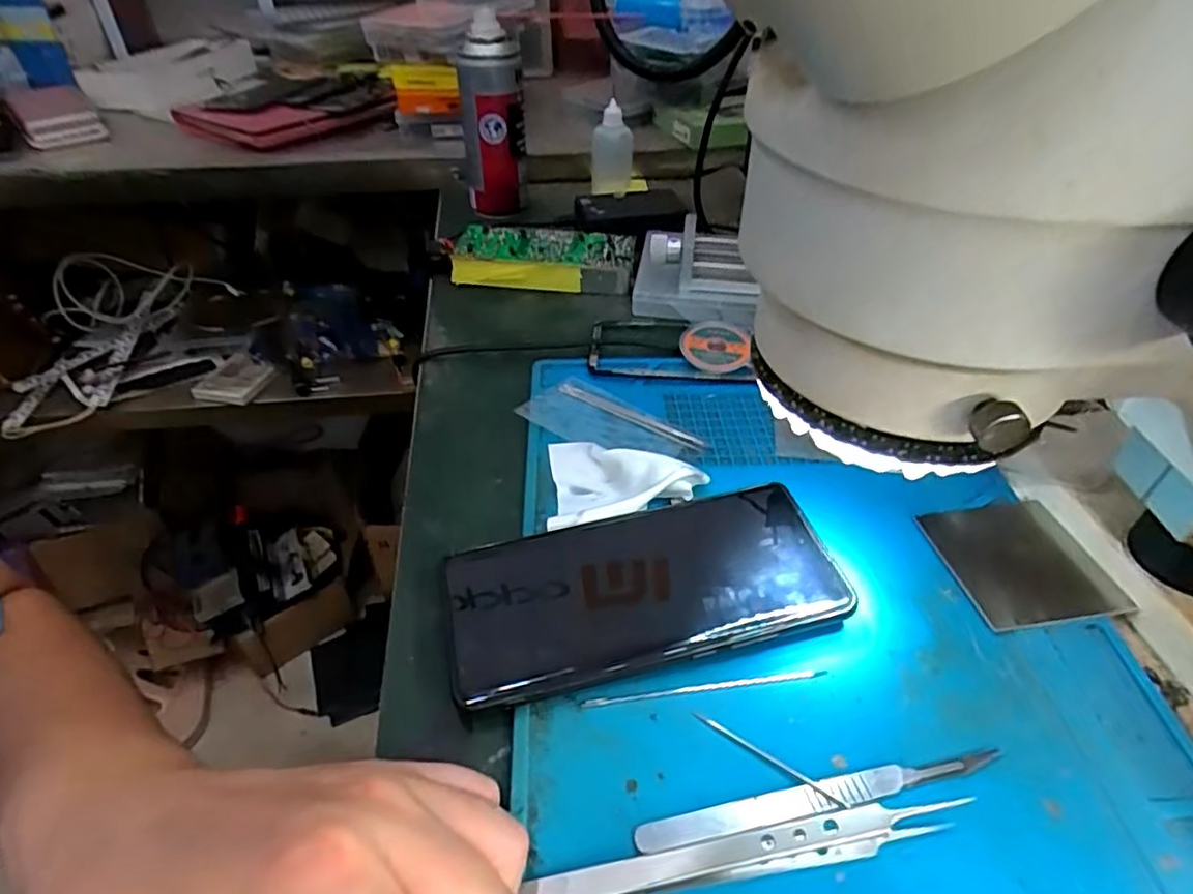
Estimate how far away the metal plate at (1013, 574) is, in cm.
31.0
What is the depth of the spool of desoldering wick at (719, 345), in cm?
42.7
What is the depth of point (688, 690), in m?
0.260
